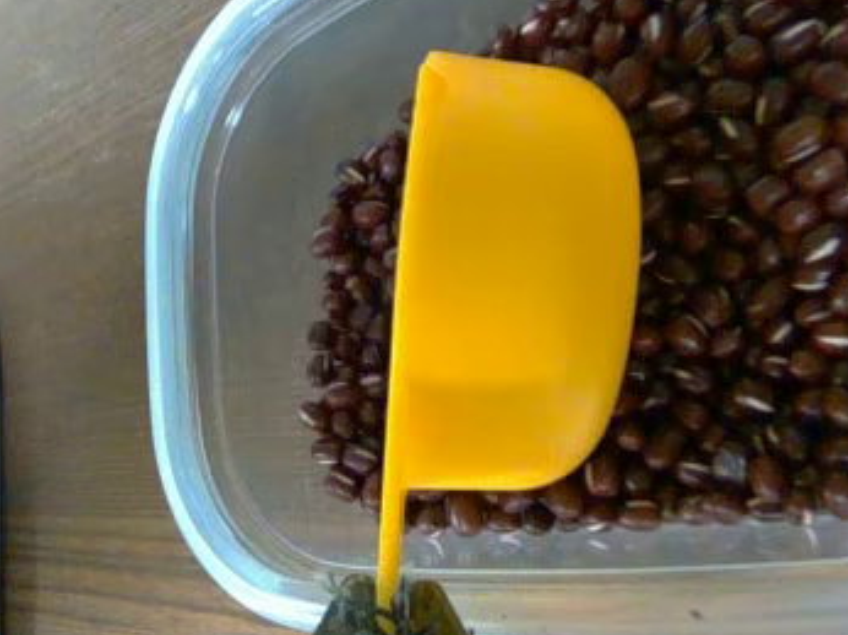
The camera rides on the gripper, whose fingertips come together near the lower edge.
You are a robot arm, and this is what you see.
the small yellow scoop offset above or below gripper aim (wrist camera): 3.1 cm up
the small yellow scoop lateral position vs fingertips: 1.5 cm right
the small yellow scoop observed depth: 10.9 cm
